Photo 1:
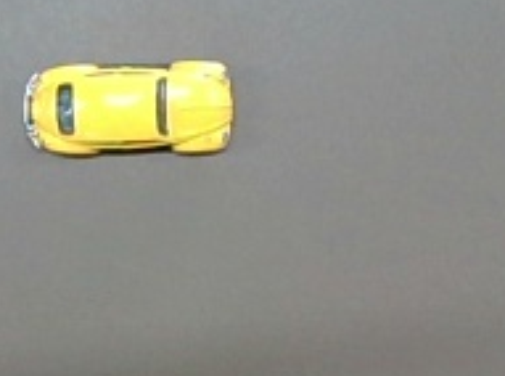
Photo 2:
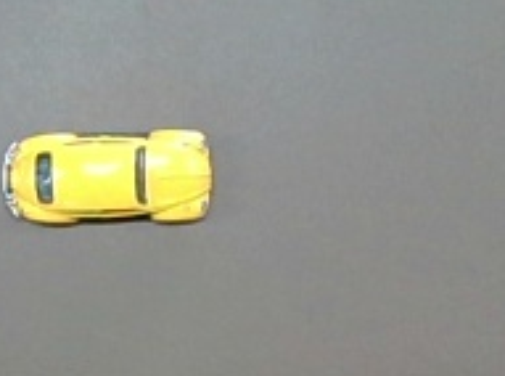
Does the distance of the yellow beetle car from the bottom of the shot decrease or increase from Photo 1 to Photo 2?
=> decrease
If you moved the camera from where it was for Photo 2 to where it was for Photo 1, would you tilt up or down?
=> down
